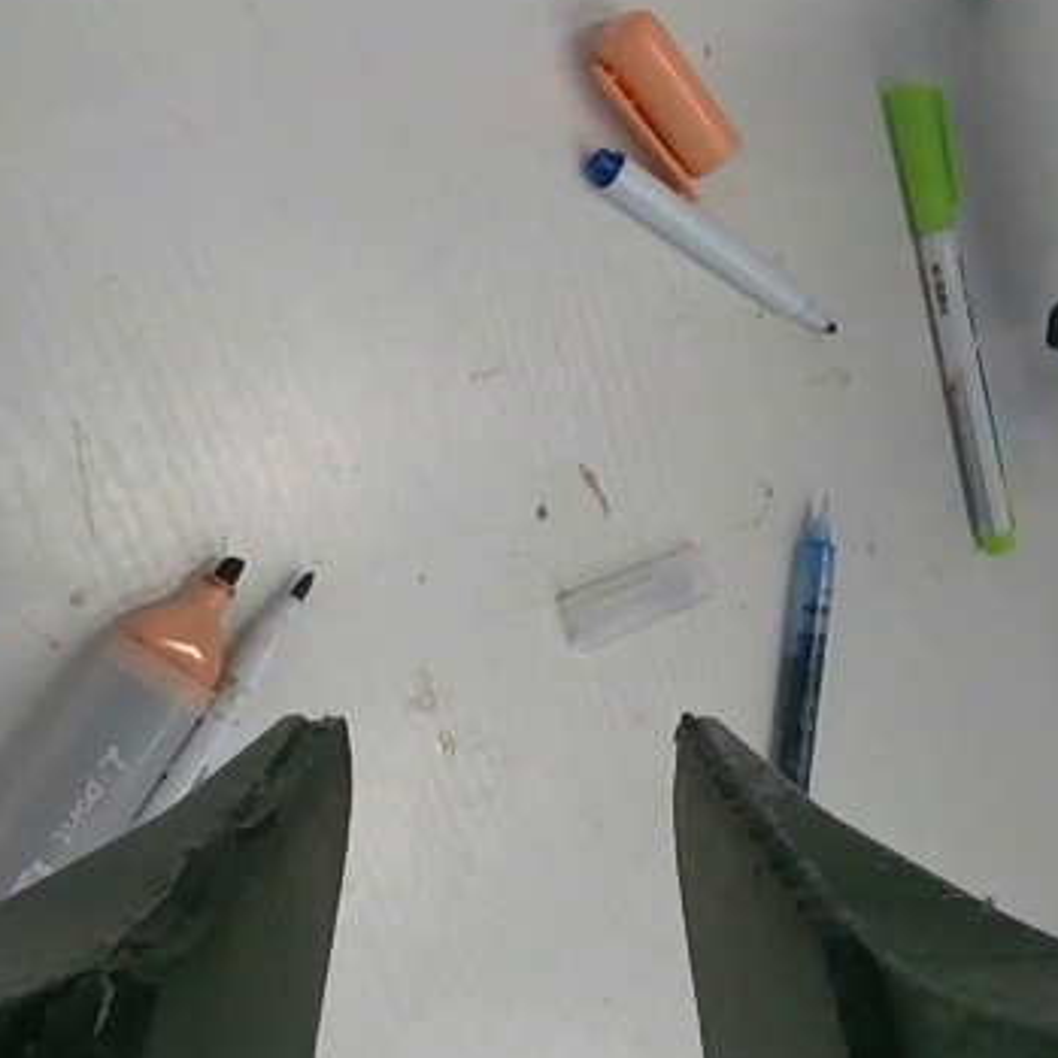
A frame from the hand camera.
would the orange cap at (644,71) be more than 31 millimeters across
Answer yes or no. no
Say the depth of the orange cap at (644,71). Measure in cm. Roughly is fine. 27 centimeters
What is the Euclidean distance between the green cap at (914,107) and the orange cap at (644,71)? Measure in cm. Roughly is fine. 10 centimeters
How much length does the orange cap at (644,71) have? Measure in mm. 41 millimeters
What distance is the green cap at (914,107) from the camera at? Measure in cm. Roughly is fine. 33 centimeters
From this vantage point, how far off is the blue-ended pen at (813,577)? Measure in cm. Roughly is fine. 33 centimeters
